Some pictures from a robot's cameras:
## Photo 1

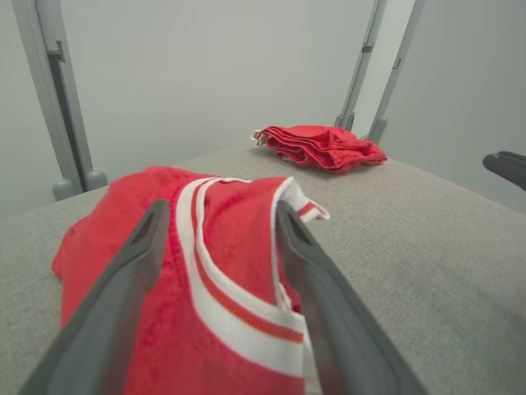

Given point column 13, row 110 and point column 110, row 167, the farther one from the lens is point column 110, row 167.
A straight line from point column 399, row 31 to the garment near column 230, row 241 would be 122.6 cm long.
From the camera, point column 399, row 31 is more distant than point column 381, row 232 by 72.1 cm.
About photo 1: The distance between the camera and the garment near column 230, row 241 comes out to 11.9 cm.
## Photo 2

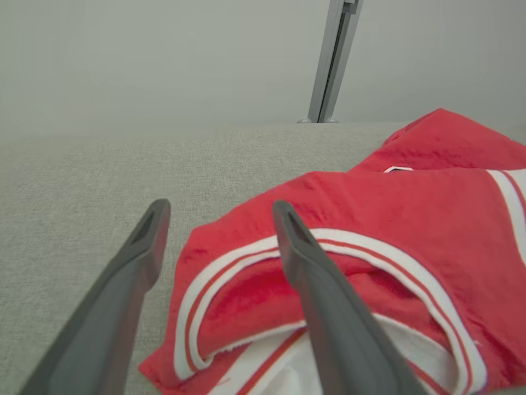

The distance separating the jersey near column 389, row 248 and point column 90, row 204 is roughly 22.7 cm.
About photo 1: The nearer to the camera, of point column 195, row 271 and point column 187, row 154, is point column 195, row 271.
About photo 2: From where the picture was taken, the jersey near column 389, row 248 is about 14.5 cm away.
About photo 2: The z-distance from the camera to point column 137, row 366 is 13.2 cm.
